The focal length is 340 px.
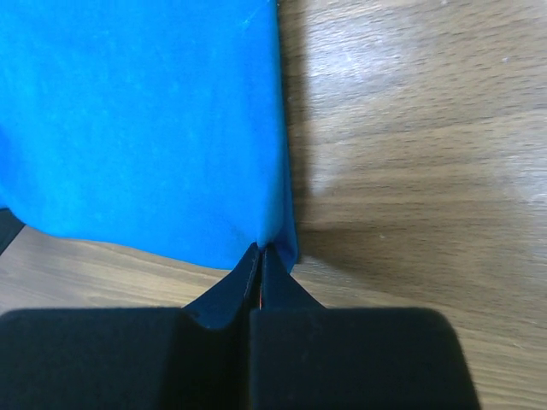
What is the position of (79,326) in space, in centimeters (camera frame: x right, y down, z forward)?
(-2.0, 1.2, 3.3)

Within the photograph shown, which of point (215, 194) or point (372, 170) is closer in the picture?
point (372, 170)

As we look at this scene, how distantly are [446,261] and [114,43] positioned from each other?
6.62 inches

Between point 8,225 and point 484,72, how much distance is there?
27.1cm

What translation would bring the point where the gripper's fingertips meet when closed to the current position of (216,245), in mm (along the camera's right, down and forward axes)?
(-23, 0, 17)

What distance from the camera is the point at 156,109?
15.4 centimetres

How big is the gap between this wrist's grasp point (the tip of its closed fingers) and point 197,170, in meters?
0.05

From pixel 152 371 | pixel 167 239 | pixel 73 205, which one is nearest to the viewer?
pixel 152 371

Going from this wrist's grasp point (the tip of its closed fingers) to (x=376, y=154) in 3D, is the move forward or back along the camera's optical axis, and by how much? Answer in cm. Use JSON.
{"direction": "back", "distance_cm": 2.7}

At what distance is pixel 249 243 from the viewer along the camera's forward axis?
154 millimetres

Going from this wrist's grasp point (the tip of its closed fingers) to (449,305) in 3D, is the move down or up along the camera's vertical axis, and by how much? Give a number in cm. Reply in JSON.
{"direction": "down", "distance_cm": 1.9}

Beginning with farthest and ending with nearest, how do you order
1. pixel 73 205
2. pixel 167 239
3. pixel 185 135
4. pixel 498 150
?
pixel 73 205 → pixel 167 239 → pixel 185 135 → pixel 498 150

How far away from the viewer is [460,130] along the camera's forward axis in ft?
0.35

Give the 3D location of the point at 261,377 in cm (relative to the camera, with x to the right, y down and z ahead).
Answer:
(-0.1, 1.5, 3.0)

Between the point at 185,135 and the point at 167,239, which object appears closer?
the point at 185,135

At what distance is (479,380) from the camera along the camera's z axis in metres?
0.13

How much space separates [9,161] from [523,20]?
272 millimetres

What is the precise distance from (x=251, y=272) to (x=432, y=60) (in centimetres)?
8.7

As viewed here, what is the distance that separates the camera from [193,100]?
143 mm

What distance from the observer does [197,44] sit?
133mm

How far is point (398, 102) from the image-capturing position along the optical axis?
11.2cm

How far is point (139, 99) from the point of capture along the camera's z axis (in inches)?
6.14

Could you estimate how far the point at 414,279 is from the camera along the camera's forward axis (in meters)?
0.13

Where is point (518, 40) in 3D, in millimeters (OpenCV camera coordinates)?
(67, -46, 92)

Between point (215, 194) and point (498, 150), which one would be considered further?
point (215, 194)

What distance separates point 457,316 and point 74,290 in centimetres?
29.2
